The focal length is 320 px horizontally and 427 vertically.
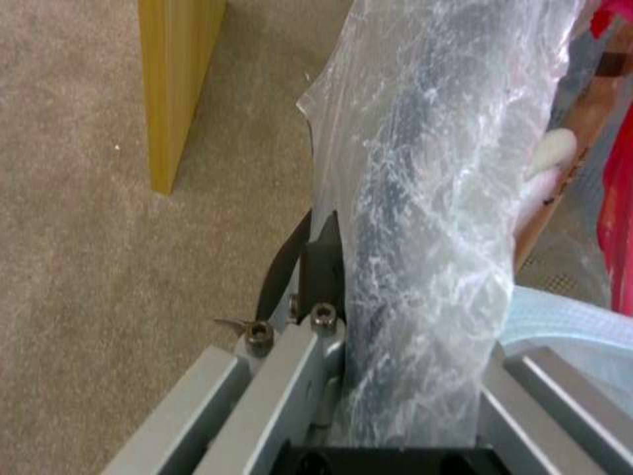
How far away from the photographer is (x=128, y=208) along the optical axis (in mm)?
401

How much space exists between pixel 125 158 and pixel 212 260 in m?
0.158

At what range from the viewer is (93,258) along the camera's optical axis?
36.5 cm

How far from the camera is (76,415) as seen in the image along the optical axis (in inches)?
12.06

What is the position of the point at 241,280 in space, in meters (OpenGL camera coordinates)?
(-0.096, -0.040, -0.414)

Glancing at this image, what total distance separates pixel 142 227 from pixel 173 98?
0.423 ft

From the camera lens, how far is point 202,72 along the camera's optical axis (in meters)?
0.489

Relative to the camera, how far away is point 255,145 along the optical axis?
50.6 centimetres

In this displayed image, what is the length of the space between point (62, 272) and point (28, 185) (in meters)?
0.098

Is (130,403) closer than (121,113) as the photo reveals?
Yes

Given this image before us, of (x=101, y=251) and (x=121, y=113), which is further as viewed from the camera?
(x=121, y=113)

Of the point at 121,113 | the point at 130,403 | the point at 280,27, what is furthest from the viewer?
the point at 280,27

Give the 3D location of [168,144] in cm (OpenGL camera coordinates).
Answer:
(-16.9, 8.2, -36.9)

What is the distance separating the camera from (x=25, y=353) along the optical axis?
0.312m

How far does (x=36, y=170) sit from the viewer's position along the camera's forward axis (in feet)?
1.252

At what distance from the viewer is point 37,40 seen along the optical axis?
17.66 inches

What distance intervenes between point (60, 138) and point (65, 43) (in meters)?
0.133
